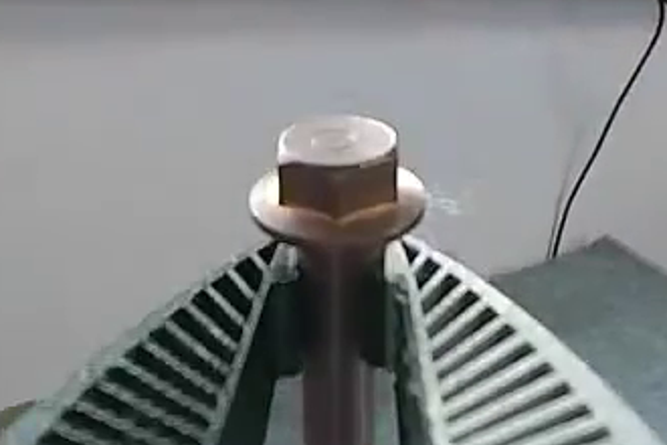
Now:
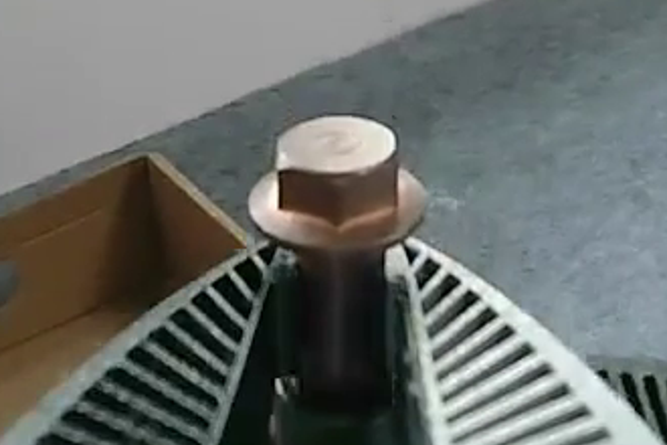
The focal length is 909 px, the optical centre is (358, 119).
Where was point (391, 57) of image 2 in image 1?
hidden
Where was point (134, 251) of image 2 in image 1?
out of view
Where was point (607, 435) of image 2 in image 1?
on the gripper
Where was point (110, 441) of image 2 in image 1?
on the gripper
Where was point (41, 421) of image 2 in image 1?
on the gripper
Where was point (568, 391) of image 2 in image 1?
on the gripper
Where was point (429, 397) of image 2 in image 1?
on the gripper
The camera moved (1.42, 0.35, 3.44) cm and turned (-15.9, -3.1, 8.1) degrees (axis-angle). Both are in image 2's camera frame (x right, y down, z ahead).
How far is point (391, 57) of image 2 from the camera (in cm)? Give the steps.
Match in image 1: hidden, so can't triangulate
Depth by eye ≈ 58.7 cm
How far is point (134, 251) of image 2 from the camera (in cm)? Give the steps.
Match in image 1: out of view, so can't triangulate
Depth by eye ≈ 40.1 cm
